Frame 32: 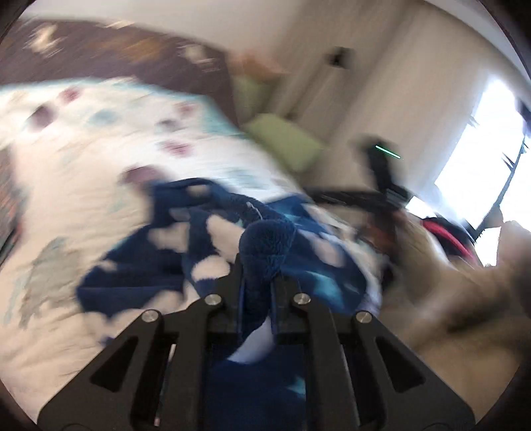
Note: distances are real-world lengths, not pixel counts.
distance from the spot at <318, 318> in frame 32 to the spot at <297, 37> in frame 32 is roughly 191 cm
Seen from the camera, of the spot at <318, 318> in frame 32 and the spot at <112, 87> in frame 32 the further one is the spot at <112, 87> in frame 32.
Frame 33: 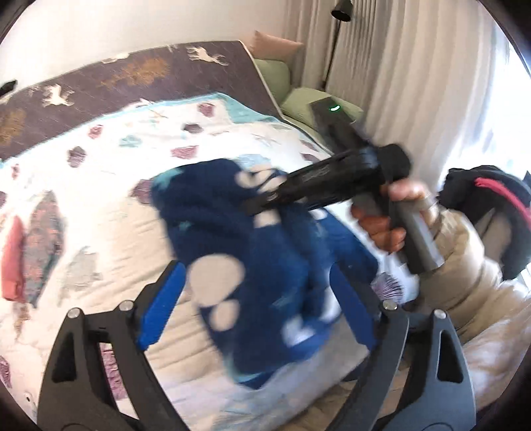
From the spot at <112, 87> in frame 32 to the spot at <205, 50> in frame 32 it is 70 cm.
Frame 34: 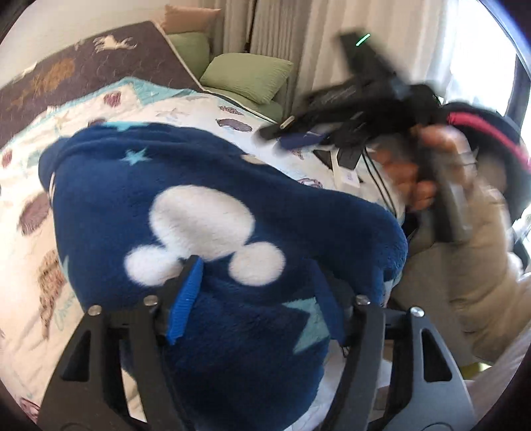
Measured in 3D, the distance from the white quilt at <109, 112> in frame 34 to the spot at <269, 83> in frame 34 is 71 cm.
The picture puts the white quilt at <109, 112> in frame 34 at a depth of 58 cm.
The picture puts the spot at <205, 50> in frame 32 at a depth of 95 cm.
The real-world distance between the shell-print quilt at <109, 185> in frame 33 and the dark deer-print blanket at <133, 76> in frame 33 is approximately 81 cm.
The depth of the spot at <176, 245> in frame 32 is 23 cm.
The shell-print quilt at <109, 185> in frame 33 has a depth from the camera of 41 cm.
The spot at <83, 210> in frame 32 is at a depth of 22 cm.
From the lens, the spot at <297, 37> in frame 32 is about 123 cm away.
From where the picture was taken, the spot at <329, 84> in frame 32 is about 119 cm away.
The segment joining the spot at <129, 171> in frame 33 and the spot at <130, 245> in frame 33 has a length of 27 cm.
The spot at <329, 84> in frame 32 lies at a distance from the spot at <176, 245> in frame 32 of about 147 cm.
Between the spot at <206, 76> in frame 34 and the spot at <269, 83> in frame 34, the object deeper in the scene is the spot at <206, 76> in frame 34.
